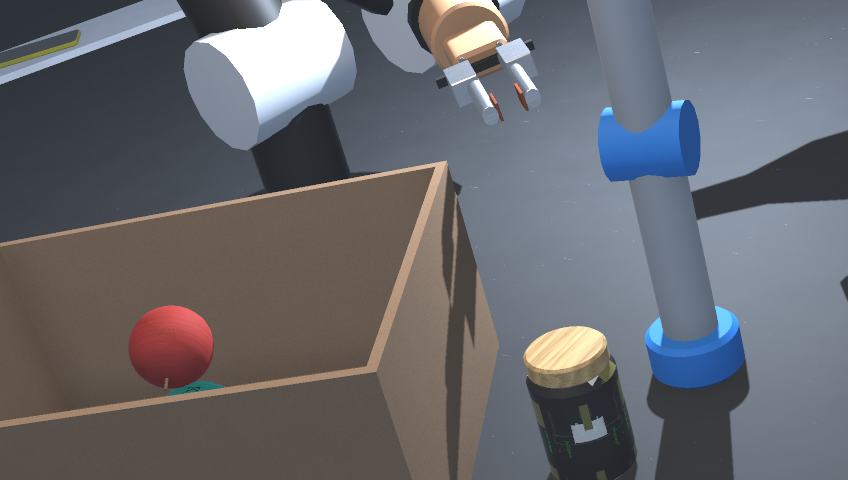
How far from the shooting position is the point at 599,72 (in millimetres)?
1697

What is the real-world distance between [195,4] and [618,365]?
51.7 cm

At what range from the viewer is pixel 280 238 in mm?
1183

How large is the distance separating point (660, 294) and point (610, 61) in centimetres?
18.5

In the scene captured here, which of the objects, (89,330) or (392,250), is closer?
(392,250)

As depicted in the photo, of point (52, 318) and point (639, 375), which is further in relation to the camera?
point (52, 318)

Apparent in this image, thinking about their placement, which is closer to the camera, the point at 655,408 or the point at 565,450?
the point at 565,450

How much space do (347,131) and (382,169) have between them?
15.2 cm

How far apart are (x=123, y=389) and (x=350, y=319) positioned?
8.82 inches

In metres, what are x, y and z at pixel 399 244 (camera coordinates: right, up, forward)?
(-0.020, -0.004, 1.168)

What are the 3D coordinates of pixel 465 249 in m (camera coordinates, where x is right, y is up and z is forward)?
(0.033, -0.007, 1.147)

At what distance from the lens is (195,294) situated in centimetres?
122.1

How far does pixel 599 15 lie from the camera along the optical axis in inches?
38.03

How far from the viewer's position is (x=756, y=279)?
3.901ft

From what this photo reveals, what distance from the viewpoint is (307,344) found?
122.8 centimetres

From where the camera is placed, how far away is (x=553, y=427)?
3.221ft

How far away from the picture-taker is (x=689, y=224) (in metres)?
1.032

